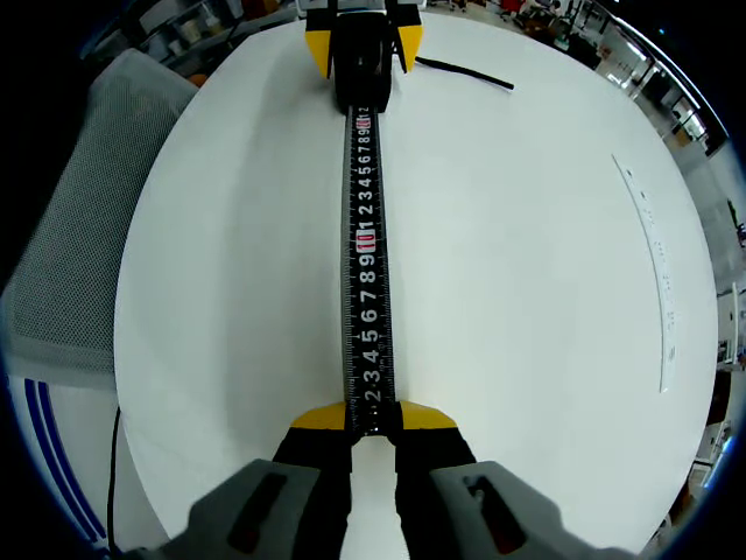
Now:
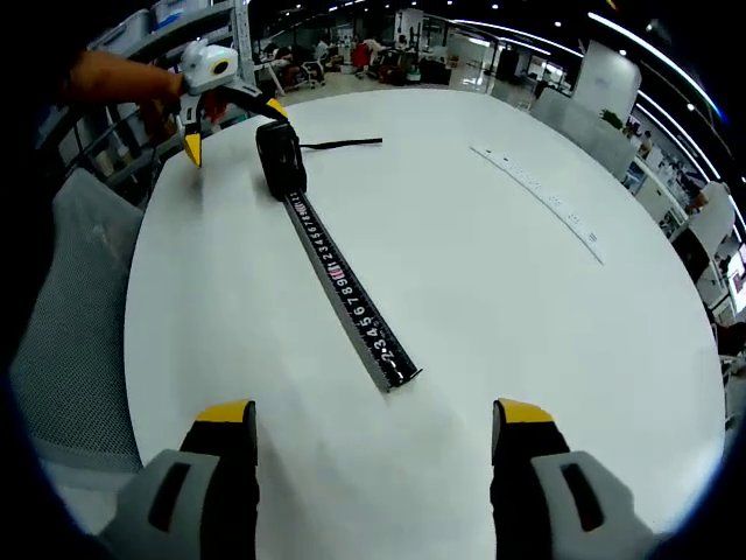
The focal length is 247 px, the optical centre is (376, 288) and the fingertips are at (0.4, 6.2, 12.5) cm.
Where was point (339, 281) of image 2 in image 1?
[364, 257]
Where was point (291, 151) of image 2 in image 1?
[377, 53]
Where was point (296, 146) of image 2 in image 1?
[386, 51]
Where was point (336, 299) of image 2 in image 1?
[346, 276]
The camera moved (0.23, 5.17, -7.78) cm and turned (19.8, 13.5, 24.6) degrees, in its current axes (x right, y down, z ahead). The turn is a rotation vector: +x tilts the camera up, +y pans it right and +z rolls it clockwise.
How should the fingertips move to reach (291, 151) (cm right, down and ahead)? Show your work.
Match in image 1: (377, 53)
Lens distortion: too large to triangulate
Depth by eye ≈ 23.3 cm
Right of the camera ≈ -9.4 cm
Down from the camera ≈ -15.4 cm
Offset = (right, down, depth) − fingertips = (-9.4, -15.4, 23.3) − (0.4, 6.2, 12.5) = (-9.8, -21.6, 10.8) cm
Between the fingers? no
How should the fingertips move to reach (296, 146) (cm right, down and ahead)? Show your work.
Match in image 1: (386, 51)
Lens distortion: too large to triangulate
Depth by eye ≈ 23.5 cm
Right of the camera ≈ -9.0 cm
Down from the camera ≈ -16.1 cm
Offset = (right, down, depth) − fingertips = (-9.0, -16.1, 23.5) − (0.4, 6.2, 12.5) = (-9.4, -22.3, 11.0) cm
Between the fingers? no
